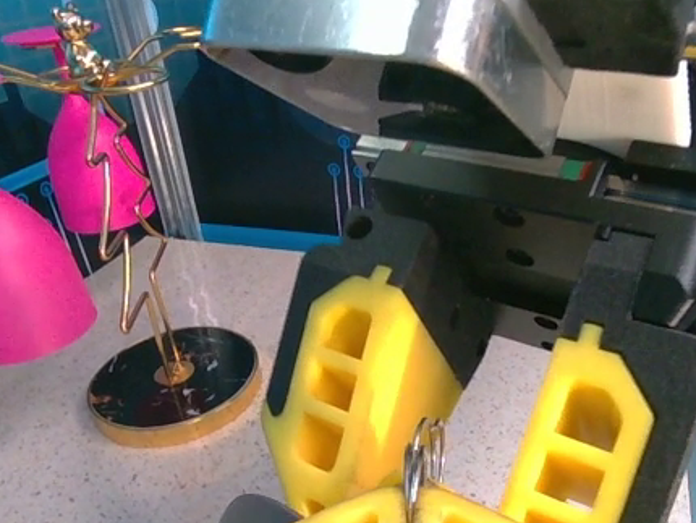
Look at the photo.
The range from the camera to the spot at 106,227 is 0.462m.
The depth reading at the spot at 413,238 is 0.132m.
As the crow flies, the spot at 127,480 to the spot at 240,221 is 0.505m.
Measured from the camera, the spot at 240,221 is 0.957m away.
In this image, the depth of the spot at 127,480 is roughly 0.510m.
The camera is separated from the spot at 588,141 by 0.125m.
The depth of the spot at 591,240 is 0.117m.
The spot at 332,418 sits 0.128m from the camera.
